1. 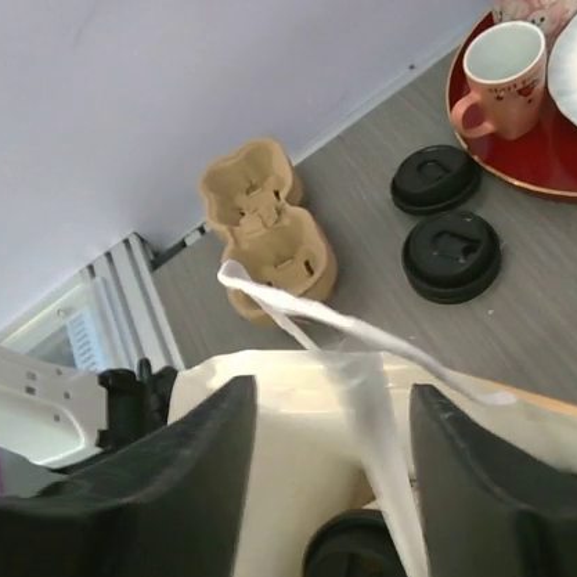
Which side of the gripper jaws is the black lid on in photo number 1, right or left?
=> Right
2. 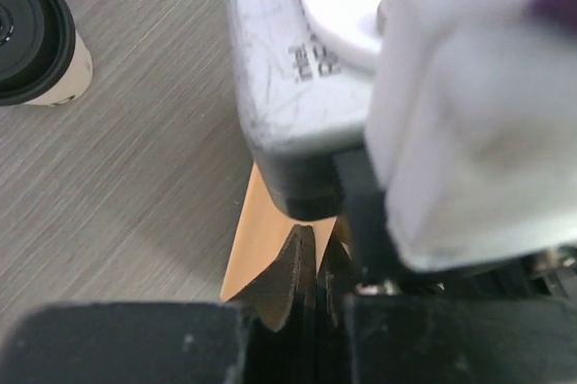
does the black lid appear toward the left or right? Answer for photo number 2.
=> Left
